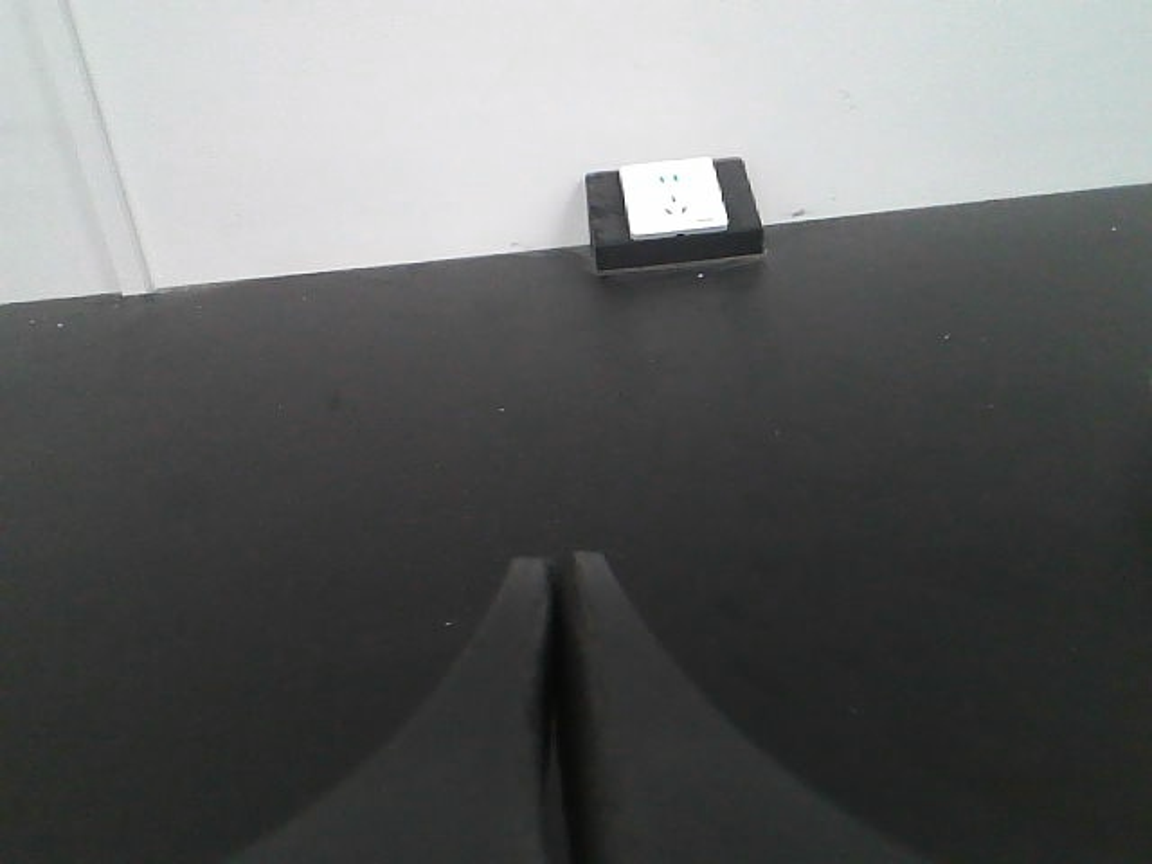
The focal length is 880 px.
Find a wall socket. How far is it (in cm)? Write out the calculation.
Location: (674, 198)
Endpoints: (624, 204), (721, 192)
Apparent size = √((721 − 624)² + (204 − 192)²) = 98 px
Physical size ≈ 8.8 cm
Distance from the camera = focal length × physical size / apparent size = 880 × 8.8 / 98 = 79.0 cm
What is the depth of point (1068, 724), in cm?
29.9
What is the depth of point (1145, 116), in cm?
84.7
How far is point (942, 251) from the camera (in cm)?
74.7
